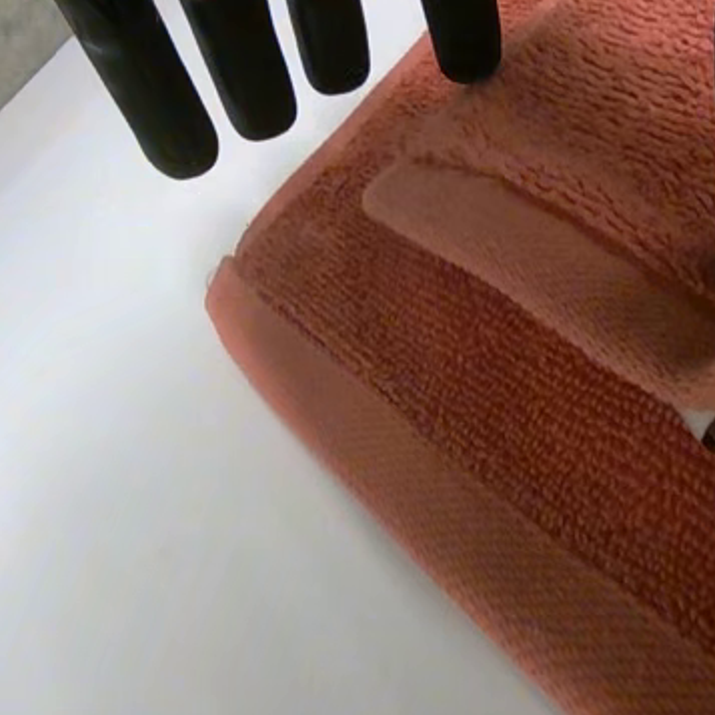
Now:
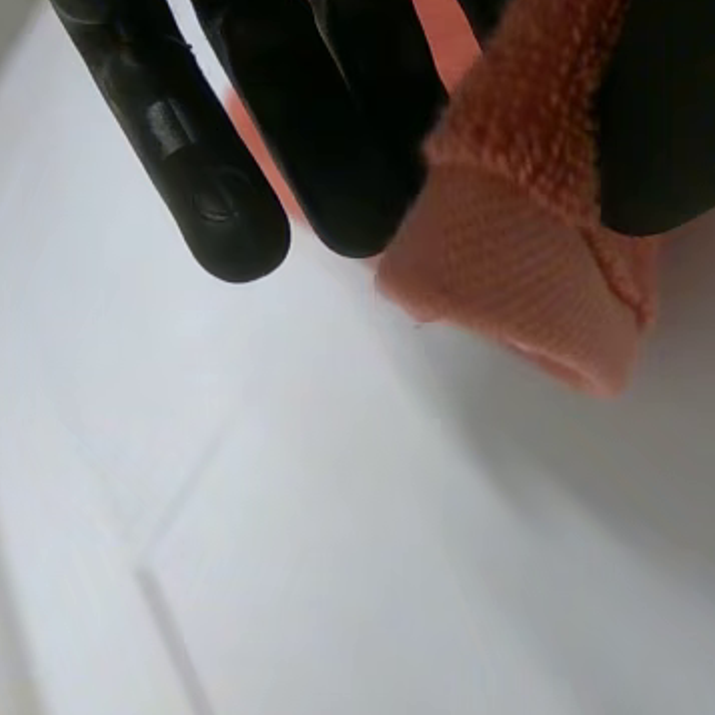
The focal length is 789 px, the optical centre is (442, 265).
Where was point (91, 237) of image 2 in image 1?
out of view
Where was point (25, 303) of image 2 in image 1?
out of view
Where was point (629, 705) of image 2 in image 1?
out of view
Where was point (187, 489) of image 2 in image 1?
out of view
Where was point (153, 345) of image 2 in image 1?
out of view
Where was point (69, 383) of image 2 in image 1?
out of view
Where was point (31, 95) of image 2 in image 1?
out of view
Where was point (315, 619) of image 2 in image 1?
out of view
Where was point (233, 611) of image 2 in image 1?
out of view
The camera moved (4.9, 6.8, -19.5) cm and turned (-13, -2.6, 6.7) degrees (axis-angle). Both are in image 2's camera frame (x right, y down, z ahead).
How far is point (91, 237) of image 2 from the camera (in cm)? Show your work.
Same point in image 1: out of view, so can't triangulate
Depth ≈ 44.4 cm
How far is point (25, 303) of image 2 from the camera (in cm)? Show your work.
Same point in image 1: out of view, so can't triangulate
Depth ≈ 47.3 cm
